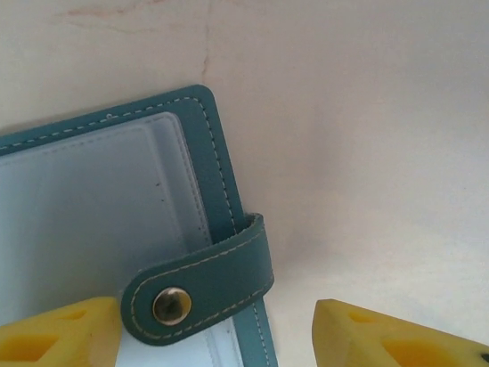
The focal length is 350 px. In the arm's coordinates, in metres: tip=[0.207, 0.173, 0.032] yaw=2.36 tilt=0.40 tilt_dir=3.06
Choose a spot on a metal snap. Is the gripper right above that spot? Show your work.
Metal snap: pixel (172, 304)
Where the gripper would land: (218, 315)
Gap right in the image ≈ -0.013 m
Gap up in the image ≈ 0.007 m
Image right, in the arm's axes = (cos(yaw), sin(yaw)) = (cos(2.36), sin(2.36)) = (-0.710, 0.704)
Image up, in the arm's axes = (-sin(yaw), cos(yaw)) = (-0.704, -0.710)
Move = gap right * image right + gap up * image up = -0.013 * (-0.710, 0.704) + 0.007 * (-0.704, -0.710) = (0.004, -0.014) m
New position = tip + move = (0.207, 0.173) + (0.004, -0.014) = (0.211, 0.159) m
Length of the move = sqrt(0.004^2 + (-0.014)^2) = 0.015 m
Lined up (within 0.02 m)? 0.015 < 0.02, so yes
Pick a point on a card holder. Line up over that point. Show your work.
Card holder: pixel (114, 199)
Where the gripper would land: (218, 315)
Gap right in the image ≈ -0.024 m
Gap up in the image ≈ 0.030 m
Image right, in the arm's axes = (cos(yaw), sin(yaw)) = (cos(2.36), sin(2.36)) = (-0.710, 0.704)
Image up, in the arm's axes = (-sin(yaw), cos(yaw)) = (-0.704, -0.710)
Move = gap right * image right + gap up * image up = -0.024 * (-0.710, 0.704) + 0.030 * (-0.704, -0.710) = (-0.004, -0.038) m
New position = tip + move = (0.207, 0.173) + (-0.004, -0.038) = (0.203, 0.135) m
Length of the move = sqrt((-0.004)^2 + (-0.038)^2) = 0.038 m
Already lined up (within 0.02 m)? 0.038 >= 0.02, so no
